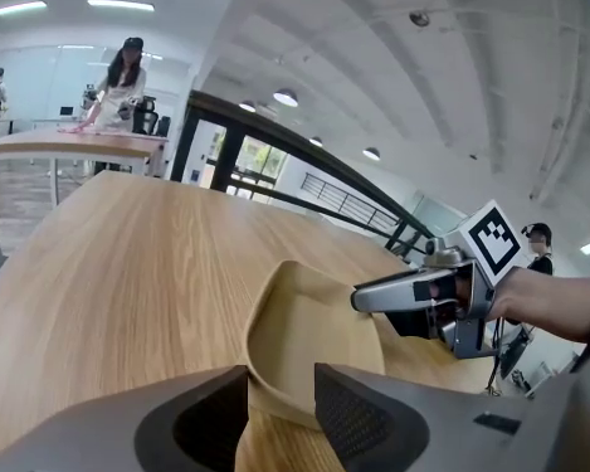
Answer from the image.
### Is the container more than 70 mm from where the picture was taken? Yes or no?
yes

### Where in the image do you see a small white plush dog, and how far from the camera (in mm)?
not in frame

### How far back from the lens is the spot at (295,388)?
114 mm

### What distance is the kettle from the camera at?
can't see any kettle

